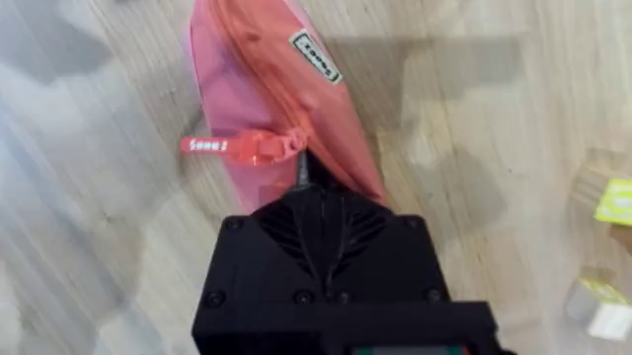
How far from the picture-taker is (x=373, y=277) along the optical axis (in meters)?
0.138

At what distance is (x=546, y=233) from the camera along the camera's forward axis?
0.288 metres

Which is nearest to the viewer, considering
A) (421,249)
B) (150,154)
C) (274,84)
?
(421,249)

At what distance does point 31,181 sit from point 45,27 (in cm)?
11.9

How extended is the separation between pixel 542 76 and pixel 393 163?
11.8cm

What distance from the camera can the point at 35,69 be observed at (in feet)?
0.834

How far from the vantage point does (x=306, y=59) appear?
199 mm

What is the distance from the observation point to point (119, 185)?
281 millimetres

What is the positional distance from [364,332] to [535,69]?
0.757 ft

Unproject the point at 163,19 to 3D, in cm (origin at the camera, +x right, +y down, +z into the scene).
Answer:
(-10.5, -10.3, 24.3)

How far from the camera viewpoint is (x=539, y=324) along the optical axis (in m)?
0.315

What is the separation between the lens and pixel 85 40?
0.813ft

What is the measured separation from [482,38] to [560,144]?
99 millimetres

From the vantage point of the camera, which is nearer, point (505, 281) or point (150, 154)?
point (150, 154)

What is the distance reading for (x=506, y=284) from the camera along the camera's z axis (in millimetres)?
303

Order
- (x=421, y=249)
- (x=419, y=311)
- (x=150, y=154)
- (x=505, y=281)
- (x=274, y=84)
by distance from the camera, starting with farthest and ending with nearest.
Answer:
(x=505, y=281) > (x=150, y=154) > (x=274, y=84) > (x=421, y=249) > (x=419, y=311)

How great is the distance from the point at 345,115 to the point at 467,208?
0.487 ft

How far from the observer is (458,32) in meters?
0.242

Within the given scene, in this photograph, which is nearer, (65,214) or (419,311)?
(419,311)

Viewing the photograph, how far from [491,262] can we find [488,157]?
9.1 centimetres

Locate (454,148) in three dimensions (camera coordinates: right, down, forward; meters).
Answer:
(0.099, -0.018, 0.267)

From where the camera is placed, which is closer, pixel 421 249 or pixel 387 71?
pixel 421 249

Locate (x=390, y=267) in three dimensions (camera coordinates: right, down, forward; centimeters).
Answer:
(2.7, 3.7, 14.2)
